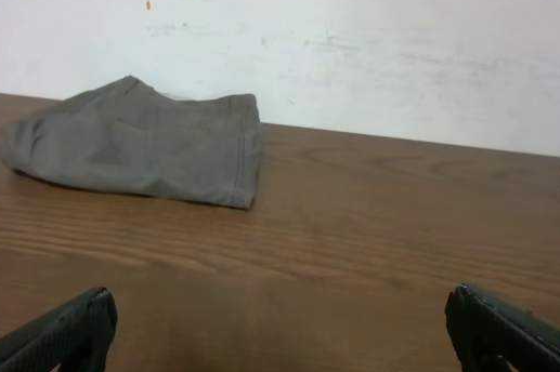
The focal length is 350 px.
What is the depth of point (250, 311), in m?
0.284
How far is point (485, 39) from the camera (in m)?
0.531
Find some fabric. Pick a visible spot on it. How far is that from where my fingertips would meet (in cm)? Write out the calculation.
Where the fingertips would meet: at (278, 304), depth ≈ 9.5 cm
Fabric: at (121, 141), depth ≈ 42.7 cm
Forward = object depth − fingertip depth = 42.7 − 9.5 = 33.2 cm
Right of the fingertips ≈ -19.4 cm
Down from the fingertips ≈ -8.2 cm
Distance = √(forward² + right² + down²) = √(33.2² + (-19.4)² + (-8.2)²) = 39.3 cm
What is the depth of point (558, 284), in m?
0.358
